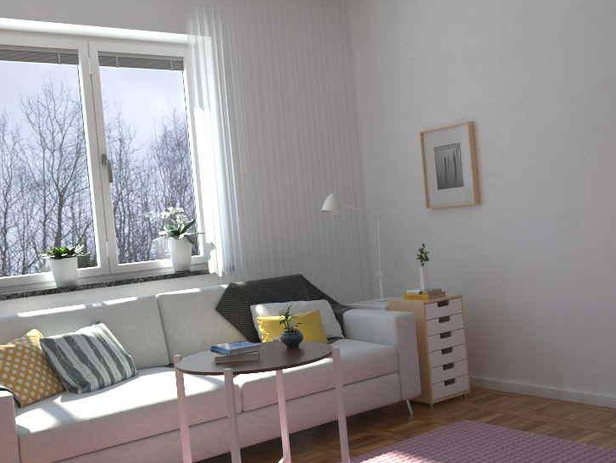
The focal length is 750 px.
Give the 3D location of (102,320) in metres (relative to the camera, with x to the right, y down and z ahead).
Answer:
(-1.10, 0.48, 4.04)

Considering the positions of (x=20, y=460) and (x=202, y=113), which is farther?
(x=202, y=113)

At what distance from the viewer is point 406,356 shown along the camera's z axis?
4310 millimetres

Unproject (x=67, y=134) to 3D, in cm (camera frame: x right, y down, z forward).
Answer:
(-147, -59, 461)

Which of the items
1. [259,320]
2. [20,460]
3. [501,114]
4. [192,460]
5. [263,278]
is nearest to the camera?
[20,460]

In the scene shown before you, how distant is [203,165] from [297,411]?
1768 mm

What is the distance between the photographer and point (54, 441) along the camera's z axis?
10.1 feet

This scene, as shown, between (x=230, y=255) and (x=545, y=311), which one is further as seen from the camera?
(x=230, y=255)

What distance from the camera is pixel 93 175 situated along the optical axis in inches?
183

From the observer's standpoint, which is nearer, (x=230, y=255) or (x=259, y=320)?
(x=259, y=320)

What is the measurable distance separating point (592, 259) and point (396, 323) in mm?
1152

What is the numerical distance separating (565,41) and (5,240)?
3.39m

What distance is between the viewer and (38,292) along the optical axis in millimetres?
4173

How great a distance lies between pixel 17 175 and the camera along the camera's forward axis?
442 cm

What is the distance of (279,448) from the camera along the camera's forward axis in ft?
13.0

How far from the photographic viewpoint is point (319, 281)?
5.30 meters

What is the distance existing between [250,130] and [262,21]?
0.75 m

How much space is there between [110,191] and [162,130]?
57 cm

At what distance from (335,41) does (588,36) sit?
6.33 feet

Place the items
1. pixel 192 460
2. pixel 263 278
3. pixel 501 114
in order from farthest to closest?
1. pixel 263 278
2. pixel 501 114
3. pixel 192 460

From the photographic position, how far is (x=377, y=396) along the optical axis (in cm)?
416

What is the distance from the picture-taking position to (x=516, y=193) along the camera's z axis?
457 cm

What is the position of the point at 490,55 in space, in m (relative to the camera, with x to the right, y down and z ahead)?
(1.13, -1.09, 4.65)
